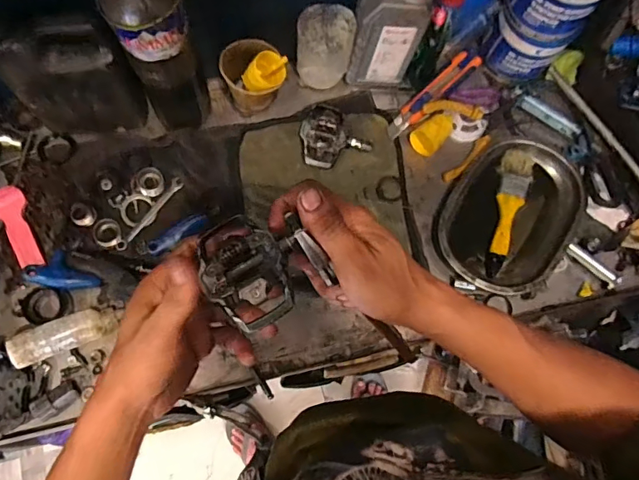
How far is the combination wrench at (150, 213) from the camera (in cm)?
62.3
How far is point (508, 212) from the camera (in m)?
0.630
